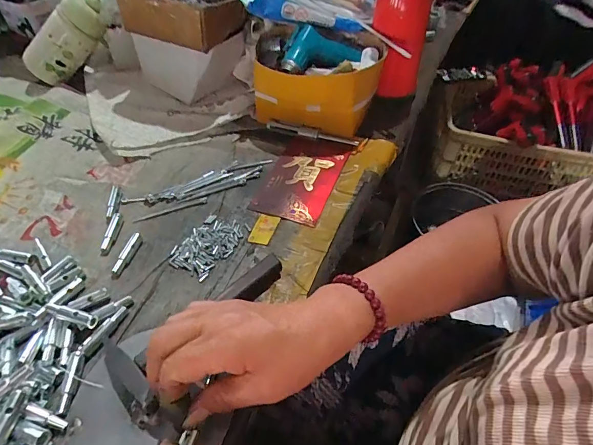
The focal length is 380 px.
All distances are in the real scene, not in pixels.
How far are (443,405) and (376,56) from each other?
1.529 ft

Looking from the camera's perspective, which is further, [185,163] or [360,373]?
[185,163]

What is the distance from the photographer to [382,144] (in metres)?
0.551

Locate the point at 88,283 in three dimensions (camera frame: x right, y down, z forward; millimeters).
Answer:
(-213, 62, 390)

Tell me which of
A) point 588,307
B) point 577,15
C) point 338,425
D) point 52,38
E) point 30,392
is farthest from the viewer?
point 577,15

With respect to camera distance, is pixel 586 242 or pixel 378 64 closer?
pixel 586 242

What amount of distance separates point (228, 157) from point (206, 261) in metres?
0.184

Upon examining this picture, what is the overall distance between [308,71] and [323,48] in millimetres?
53

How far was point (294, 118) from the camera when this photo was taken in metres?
0.561

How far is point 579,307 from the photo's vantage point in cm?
26.4

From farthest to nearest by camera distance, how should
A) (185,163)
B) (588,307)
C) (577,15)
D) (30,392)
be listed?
(577,15), (185,163), (30,392), (588,307)

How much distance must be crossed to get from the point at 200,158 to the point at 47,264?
22.9 cm

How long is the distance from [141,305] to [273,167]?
9.55 inches

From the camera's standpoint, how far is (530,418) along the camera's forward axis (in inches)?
9.57

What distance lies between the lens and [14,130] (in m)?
0.554

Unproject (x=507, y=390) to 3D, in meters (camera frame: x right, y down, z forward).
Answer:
(0.145, 0.116, 0.262)

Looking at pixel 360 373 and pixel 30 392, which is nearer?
pixel 30 392

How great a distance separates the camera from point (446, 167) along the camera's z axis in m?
1.290

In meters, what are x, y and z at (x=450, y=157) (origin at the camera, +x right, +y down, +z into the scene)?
(0.510, -0.216, 1.257)

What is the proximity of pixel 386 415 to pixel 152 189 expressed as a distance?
0.390 metres

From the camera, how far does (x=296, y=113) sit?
21.59 inches

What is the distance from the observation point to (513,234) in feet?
1.079

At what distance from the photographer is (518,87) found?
3.882 ft
